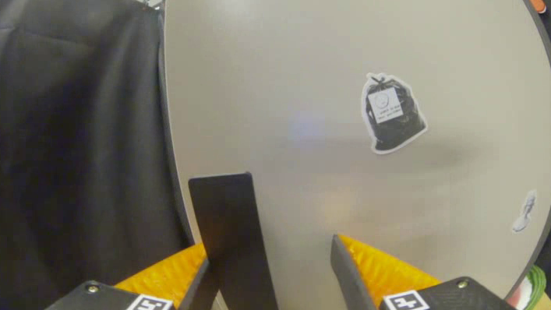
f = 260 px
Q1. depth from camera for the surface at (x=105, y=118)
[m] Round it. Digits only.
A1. 0.62

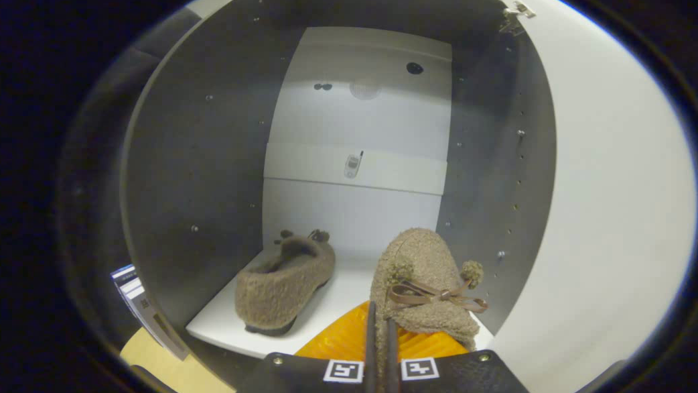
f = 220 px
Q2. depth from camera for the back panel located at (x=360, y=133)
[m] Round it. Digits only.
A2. 0.39

